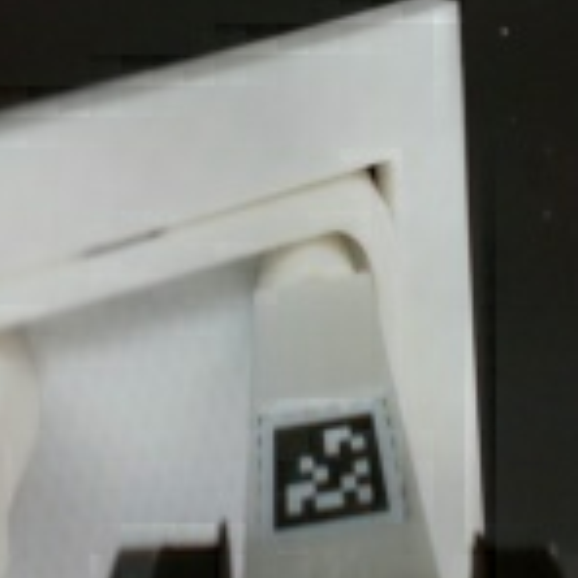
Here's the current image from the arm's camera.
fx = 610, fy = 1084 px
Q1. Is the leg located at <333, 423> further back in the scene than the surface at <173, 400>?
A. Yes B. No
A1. B

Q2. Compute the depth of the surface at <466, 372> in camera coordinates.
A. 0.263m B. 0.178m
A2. B

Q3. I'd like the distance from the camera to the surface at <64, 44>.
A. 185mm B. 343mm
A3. A

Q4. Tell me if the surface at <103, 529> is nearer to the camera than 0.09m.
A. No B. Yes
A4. A

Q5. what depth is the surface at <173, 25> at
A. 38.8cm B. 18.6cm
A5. B

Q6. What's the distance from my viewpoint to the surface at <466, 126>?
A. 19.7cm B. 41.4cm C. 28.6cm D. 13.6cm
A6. A

